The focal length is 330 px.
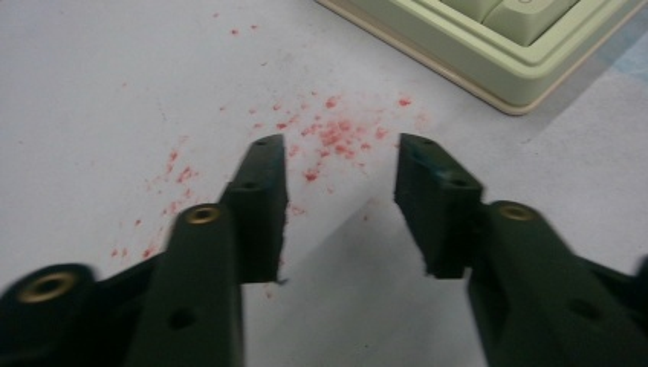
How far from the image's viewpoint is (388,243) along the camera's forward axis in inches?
4.59

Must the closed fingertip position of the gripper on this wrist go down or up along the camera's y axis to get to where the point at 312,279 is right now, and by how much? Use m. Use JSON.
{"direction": "down", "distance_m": 0.038}

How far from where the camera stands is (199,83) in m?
0.176

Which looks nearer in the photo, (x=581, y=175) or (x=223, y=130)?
(x=581, y=175)

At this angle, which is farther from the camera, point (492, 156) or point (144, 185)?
point (144, 185)

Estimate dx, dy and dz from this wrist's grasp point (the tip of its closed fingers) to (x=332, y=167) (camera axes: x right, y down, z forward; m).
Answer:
(-0.002, -0.002, 0.027)

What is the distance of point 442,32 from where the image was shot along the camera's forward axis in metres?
0.124

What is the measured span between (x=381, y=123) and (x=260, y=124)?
0.055m

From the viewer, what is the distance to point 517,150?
0.119m

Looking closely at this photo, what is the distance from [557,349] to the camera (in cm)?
4.7

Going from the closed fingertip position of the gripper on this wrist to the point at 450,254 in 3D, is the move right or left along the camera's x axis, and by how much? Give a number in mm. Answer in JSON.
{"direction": "right", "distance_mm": 26}

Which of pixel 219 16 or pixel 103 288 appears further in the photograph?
pixel 219 16

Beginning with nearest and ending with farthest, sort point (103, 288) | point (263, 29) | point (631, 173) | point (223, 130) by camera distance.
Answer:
point (103, 288) < point (631, 173) < point (223, 130) < point (263, 29)

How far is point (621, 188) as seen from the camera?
0.106 metres

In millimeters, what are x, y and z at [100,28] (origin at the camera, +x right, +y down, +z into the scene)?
(-153, -106, 224)

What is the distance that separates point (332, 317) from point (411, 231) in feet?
0.134

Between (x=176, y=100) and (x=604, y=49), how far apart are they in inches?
7.56

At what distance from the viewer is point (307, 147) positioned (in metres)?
0.142

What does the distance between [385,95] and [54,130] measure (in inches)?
7.44

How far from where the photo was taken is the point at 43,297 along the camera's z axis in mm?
55

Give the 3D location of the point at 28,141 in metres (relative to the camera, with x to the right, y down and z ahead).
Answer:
(-0.173, -0.025, 0.192)

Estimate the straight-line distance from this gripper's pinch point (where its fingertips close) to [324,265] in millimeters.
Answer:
36

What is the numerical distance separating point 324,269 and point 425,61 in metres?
0.096

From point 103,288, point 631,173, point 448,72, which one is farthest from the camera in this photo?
point 448,72

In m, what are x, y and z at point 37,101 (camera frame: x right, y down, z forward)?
(-0.180, -0.052, 0.206)

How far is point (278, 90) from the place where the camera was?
0.160 m

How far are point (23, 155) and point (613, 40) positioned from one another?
0.958 feet
